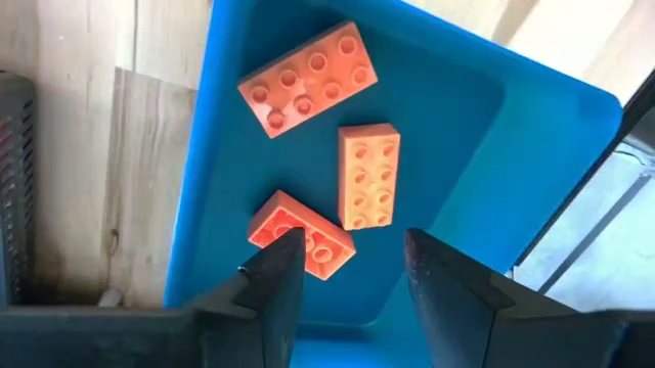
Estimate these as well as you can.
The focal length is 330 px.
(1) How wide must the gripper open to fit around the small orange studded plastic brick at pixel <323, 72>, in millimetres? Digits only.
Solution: 31
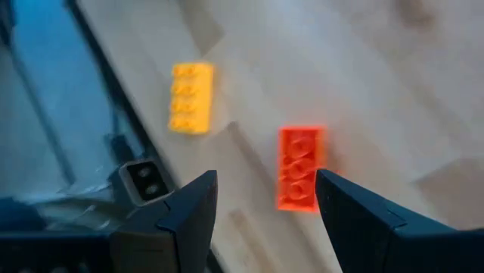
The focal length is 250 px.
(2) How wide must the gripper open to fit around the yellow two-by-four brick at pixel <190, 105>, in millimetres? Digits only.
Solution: 36
